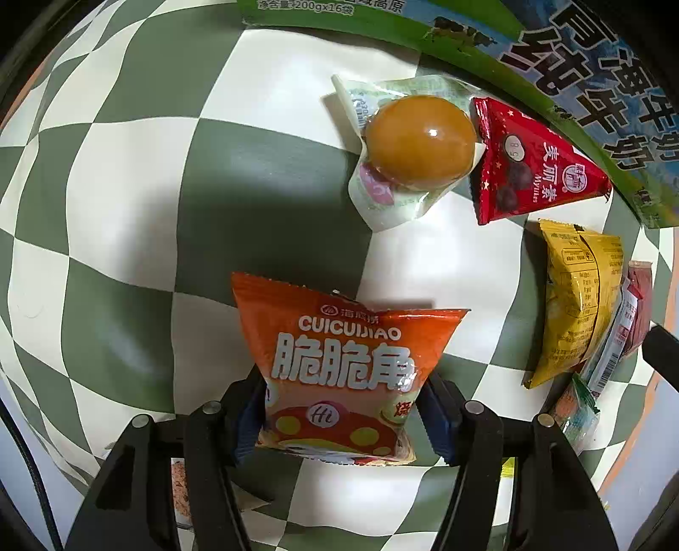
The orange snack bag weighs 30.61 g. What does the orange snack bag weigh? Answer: The orange snack bag weighs 30.61 g.
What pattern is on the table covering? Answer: It has a green and white checkered pattern.
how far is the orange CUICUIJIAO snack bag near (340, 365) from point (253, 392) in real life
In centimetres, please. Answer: 3.1
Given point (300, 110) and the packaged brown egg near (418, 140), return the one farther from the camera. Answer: point (300, 110)
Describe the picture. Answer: A black gripper holds an orange snack bag over a checkered surface, with a packaged brown egg, other snack packets and a large green and blue package around it.
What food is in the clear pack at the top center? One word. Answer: Egg
